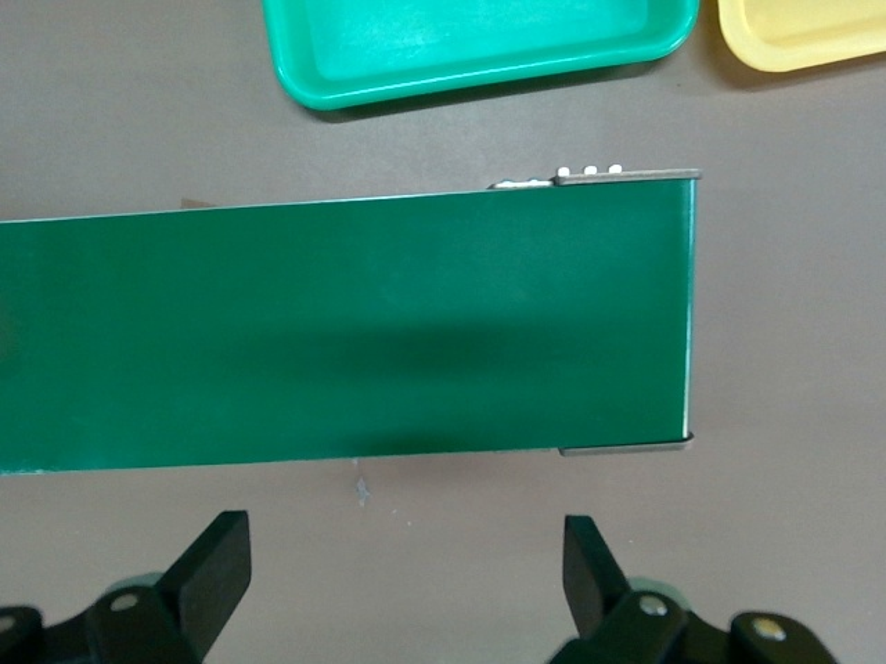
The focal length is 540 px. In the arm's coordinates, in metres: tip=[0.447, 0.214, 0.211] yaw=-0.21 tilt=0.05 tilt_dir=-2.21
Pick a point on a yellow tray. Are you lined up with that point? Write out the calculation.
Yellow tray: at (817, 33)
Where the gripper would land: (430, 397)
Gap right in the picture ≈ 0.235 m
Gap up in the picture ≈ 0.211 m
Picture right, in the arm's axes = (cos(yaw), sin(yaw)) = (cos(-0.21), sin(-0.21)) = (0.978, -0.208)
Picture up, in the arm's axes = (-sin(yaw), cos(yaw)) = (0.208, 0.978)
Move = gap right × picture right + gap up × picture up = 0.235 × (0.978, -0.208) + 0.211 × (0.208, 0.978) = (0.274, 0.157) m
Goal = tip + move = (0.447, 0.214) + (0.274, 0.157) = (0.721, 0.371) m
Distance to move = √(0.274² + 0.157²) = 0.316 m
Lined up (within 0.02 m)? 0.316 ≥ 0.02, so no
